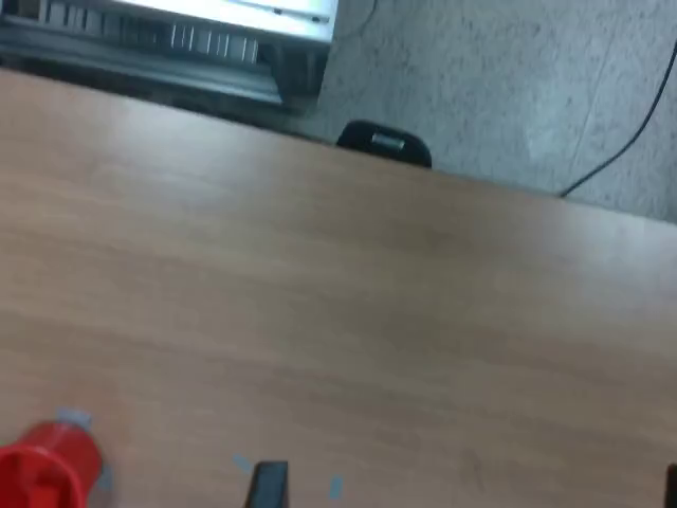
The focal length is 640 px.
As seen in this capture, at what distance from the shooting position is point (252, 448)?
0.615 m

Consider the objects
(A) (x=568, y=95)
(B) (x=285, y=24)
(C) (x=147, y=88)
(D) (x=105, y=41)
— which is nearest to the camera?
(B) (x=285, y=24)

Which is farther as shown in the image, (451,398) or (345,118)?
(345,118)

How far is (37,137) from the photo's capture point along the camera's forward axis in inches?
22.19

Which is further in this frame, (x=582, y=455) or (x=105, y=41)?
(x=105, y=41)

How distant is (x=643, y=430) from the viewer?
0.633 meters

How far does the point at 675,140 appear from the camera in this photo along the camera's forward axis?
51.87 inches

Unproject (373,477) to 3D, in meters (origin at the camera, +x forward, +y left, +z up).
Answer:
(0.626, -0.035, -0.214)

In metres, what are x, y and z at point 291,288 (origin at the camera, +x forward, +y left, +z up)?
(0.594, 0.043, -0.030)

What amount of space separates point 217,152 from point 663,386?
0.475m

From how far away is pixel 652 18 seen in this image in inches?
50.76

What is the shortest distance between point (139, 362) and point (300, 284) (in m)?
0.165

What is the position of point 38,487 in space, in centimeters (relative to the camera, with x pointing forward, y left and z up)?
(58.1, 26.6, -20.6)

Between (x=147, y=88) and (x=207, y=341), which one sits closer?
(x=207, y=341)

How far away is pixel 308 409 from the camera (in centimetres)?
61.2

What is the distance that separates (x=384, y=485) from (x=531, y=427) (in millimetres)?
152

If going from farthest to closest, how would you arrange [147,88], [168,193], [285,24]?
[147,88] → [168,193] → [285,24]

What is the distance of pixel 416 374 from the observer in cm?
61.3

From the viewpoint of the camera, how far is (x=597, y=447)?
633mm

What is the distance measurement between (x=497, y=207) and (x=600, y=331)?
155mm

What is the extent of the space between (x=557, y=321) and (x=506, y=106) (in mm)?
770

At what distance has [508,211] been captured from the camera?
1.948 feet

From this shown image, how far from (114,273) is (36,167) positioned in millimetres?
112
